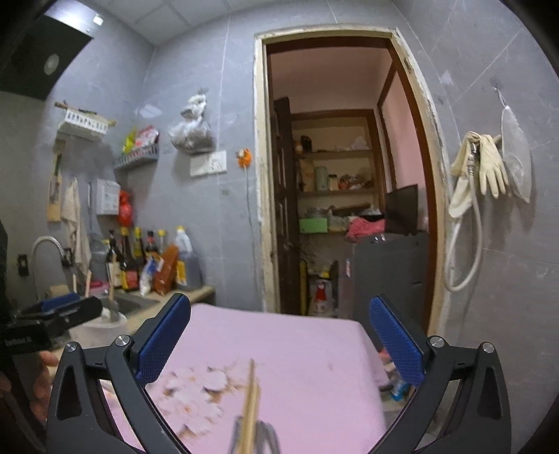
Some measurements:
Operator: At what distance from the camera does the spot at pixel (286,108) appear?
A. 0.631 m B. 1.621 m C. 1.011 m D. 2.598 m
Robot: B.
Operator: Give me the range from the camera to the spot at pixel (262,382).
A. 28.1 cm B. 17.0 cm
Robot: A.
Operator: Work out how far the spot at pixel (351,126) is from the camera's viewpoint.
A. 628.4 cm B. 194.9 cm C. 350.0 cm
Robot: B.
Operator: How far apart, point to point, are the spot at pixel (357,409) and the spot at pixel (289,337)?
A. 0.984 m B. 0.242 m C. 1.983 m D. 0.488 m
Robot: B.
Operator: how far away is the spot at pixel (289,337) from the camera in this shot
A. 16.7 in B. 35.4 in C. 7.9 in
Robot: A.
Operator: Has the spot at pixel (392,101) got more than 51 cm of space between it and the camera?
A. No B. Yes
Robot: B.
